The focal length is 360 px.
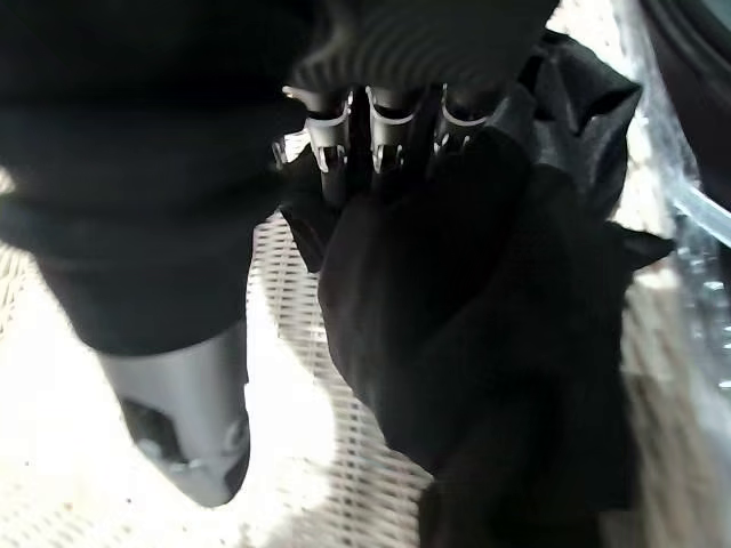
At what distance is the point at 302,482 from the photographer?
0.637 ft

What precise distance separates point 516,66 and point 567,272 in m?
0.058

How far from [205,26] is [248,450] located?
0.332 feet

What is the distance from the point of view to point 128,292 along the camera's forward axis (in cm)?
6.8

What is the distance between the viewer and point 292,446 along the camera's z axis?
0.658 feet

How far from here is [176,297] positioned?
71mm

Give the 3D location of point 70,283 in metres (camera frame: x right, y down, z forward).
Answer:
(-0.050, -0.001, 0.064)

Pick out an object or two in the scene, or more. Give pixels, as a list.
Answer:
- black garment (480, 308)

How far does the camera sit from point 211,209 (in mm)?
62

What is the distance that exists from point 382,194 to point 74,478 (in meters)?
0.255

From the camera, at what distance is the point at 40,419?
0.791 ft

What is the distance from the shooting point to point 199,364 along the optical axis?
0.083 m

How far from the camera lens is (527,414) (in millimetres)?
94

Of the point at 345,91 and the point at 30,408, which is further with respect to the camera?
the point at 30,408

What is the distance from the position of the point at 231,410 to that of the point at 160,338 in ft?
0.100

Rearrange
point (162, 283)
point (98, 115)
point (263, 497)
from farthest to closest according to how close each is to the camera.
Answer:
point (263, 497) → point (162, 283) → point (98, 115)

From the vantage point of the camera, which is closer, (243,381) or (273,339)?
(243,381)

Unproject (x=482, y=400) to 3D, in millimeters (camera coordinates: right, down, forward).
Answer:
(37, 30, 99)
